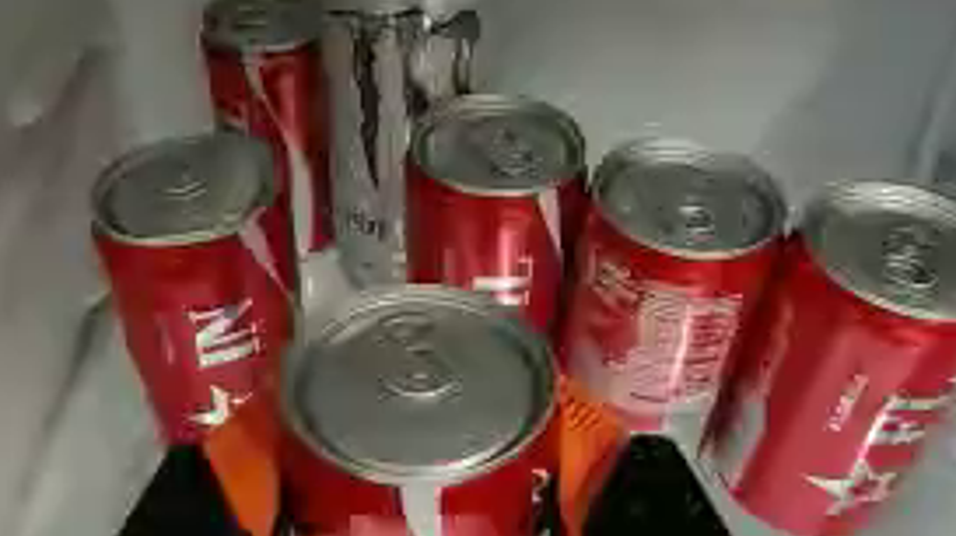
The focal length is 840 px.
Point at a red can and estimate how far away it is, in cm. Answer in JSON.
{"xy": [894, 289], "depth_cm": 21.2}
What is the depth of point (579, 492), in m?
0.152
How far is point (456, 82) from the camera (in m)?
0.284
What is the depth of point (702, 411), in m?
0.247
